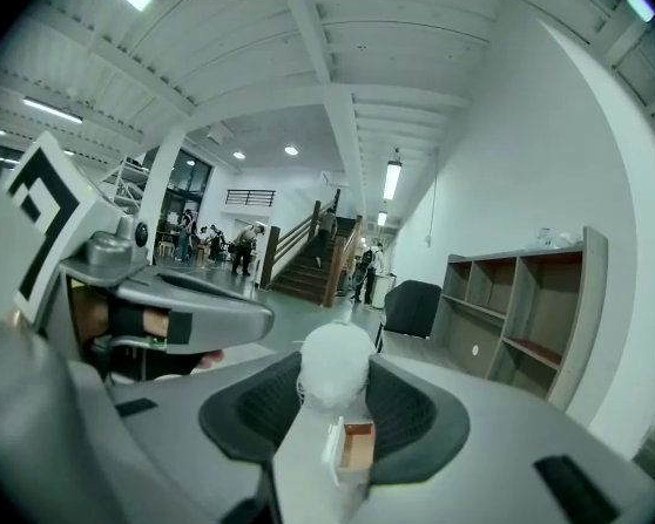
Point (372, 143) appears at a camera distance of 2.18 m.
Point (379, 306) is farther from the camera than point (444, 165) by 2.18 m.
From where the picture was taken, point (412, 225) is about 3.00 m away.
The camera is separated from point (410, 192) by 3.29 m.
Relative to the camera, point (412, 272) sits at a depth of 2.44 m.
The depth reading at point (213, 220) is 6.57 m.
